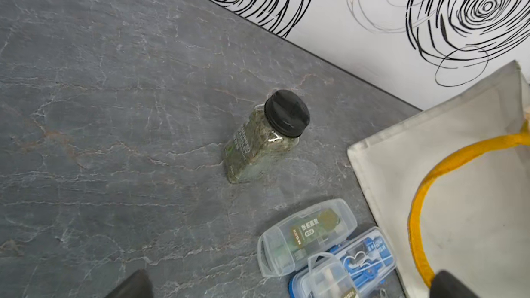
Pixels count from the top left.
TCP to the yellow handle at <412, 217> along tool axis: 8 inches
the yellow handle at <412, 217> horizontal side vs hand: right
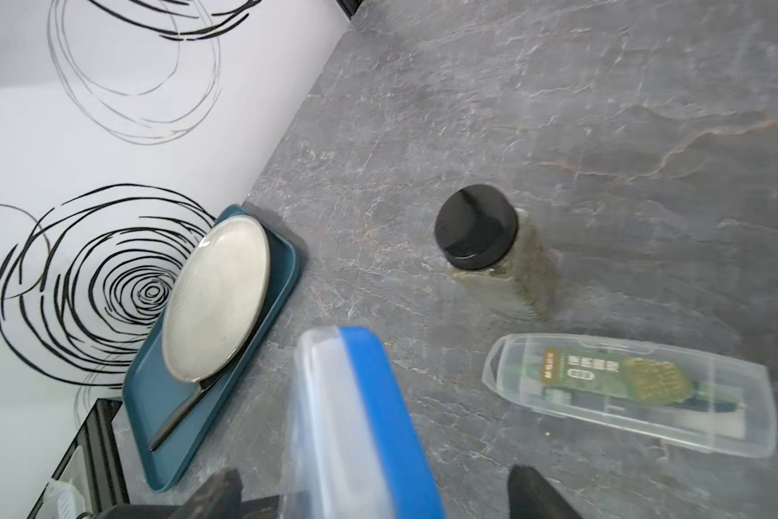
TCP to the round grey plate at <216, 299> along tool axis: 14 inches
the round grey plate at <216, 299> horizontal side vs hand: left
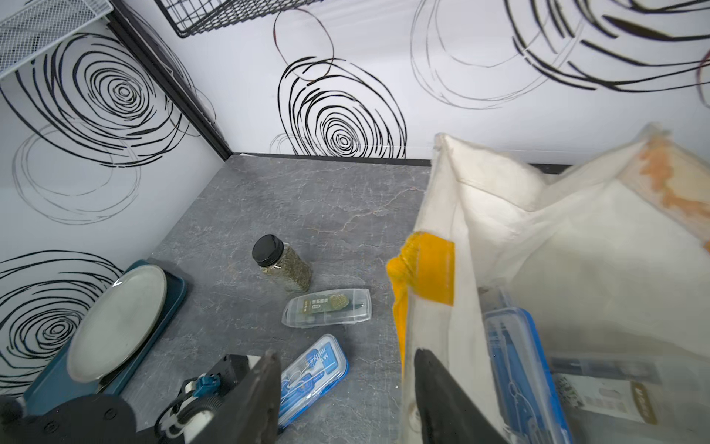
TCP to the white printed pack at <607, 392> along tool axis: 2 inches
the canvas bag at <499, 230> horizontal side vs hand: right
